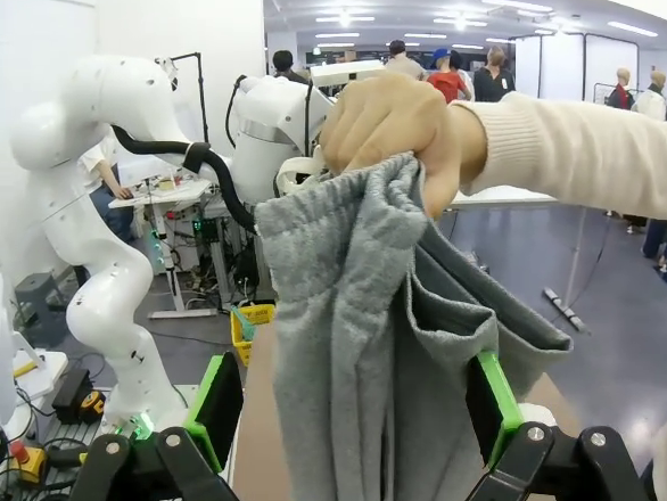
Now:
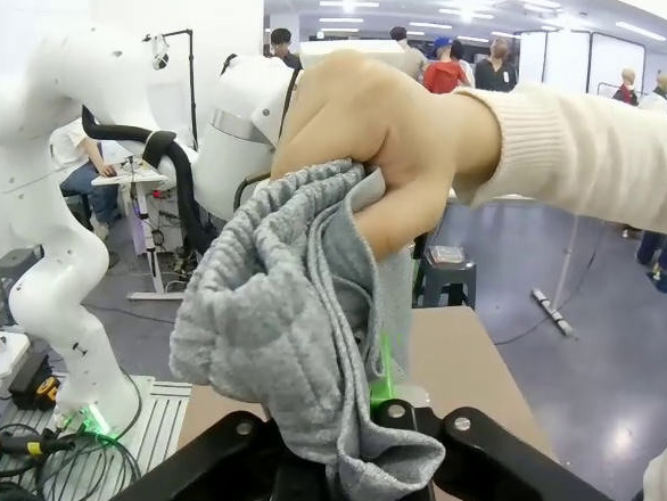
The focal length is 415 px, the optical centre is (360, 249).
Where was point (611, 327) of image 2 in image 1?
[622, 320]
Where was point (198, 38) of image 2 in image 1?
[205, 60]
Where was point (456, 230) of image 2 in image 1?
[466, 237]
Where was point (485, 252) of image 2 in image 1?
[494, 254]
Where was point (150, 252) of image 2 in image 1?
[170, 271]
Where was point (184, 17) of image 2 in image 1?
[188, 39]
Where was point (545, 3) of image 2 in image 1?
[538, 8]
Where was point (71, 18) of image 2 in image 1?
[75, 45]
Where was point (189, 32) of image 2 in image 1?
[197, 55]
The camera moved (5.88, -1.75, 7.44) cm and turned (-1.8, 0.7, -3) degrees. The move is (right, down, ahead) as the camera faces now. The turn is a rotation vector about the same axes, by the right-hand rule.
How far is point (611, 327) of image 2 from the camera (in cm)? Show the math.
In image 1: (622, 320)
Lens distortion: too large to triangulate
Estimated depth ≈ 223.7 cm
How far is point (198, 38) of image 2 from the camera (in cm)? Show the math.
In image 1: (205, 60)
Lens distortion: too large to triangulate
Estimated depth ≈ 345.5 cm
